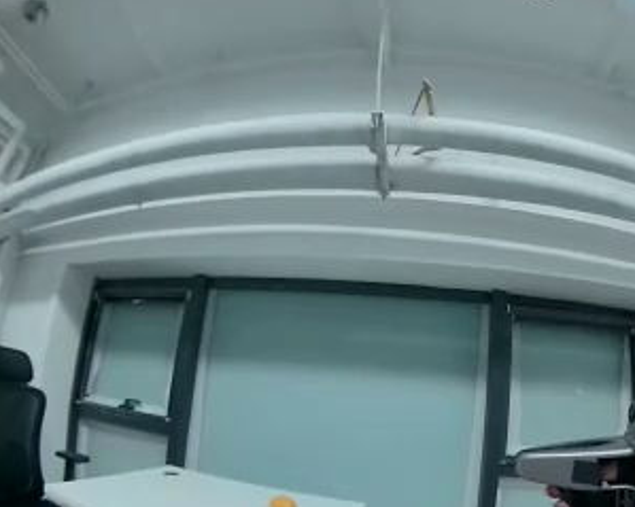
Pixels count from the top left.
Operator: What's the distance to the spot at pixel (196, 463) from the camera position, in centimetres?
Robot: 154.4 centimetres
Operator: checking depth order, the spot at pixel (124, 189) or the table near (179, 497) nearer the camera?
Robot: the table near (179, 497)
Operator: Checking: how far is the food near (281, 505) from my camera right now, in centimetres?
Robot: 73.7 centimetres
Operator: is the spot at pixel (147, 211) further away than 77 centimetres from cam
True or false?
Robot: true
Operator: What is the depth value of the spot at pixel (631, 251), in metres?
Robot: 1.217 metres
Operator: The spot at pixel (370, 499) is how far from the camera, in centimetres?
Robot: 125.4 centimetres
